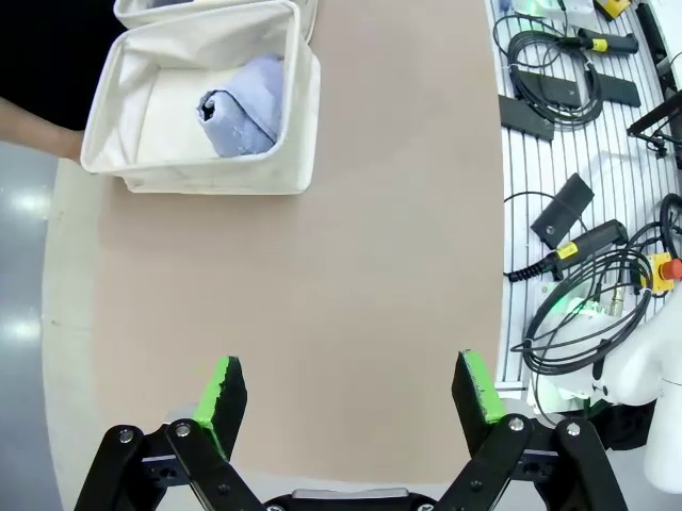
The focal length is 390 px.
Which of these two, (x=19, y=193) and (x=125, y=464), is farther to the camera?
(x=19, y=193)

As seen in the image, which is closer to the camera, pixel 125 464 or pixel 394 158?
pixel 125 464

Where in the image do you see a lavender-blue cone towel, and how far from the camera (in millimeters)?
(240, 108), 349 millimeters

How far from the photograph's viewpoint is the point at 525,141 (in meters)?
0.64

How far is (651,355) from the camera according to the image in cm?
33.6

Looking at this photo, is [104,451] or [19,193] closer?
[104,451]

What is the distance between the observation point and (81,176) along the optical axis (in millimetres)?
1486

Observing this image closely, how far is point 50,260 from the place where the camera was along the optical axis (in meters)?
1.46

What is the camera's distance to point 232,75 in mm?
517

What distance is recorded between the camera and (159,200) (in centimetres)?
51.4

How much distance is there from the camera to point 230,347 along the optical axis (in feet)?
1.62

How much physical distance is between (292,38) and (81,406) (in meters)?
1.75

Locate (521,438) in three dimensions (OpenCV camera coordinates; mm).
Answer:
(48, 47, 87)

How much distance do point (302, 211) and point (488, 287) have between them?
0.871ft

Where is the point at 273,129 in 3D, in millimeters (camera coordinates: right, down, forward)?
(-72, -142, 401)

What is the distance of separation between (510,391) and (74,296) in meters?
1.70

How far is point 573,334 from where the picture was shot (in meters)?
0.52

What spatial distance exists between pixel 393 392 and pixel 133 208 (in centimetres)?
45.3
